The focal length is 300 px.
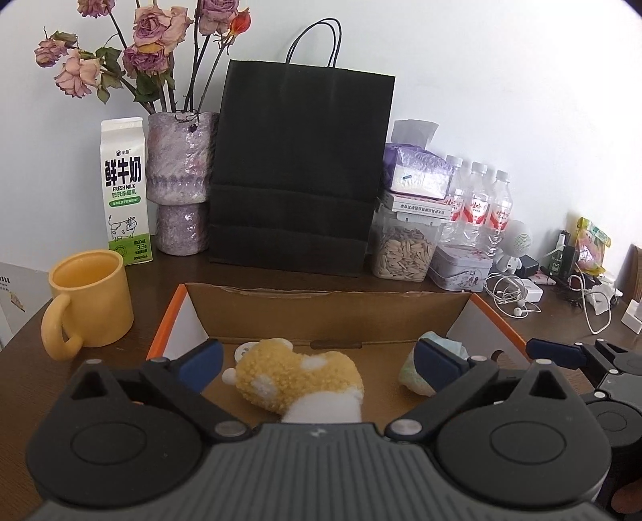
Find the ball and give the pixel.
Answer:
(411,375)

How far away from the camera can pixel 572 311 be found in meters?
0.471

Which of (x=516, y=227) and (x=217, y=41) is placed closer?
(x=217, y=41)

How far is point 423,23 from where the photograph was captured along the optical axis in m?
0.401

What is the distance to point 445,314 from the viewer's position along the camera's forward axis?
0.334m

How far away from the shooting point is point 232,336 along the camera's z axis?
298 millimetres

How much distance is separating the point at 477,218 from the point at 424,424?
1.838 feet

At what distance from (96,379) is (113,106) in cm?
62.5

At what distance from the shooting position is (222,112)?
1.257ft

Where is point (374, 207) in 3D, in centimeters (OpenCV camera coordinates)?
(8.4, -9.1, 44.7)

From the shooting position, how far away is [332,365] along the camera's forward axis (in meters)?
0.216

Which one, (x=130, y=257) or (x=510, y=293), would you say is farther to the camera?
(x=510, y=293)

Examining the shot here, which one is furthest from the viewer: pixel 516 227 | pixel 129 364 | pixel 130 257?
pixel 516 227

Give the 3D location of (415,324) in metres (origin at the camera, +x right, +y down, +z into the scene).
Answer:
(0.112, 0.066, 0.332)

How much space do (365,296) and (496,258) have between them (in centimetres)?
44.8

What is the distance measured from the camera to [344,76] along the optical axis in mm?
370

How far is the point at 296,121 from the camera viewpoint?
0.397 m

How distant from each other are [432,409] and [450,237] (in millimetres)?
526
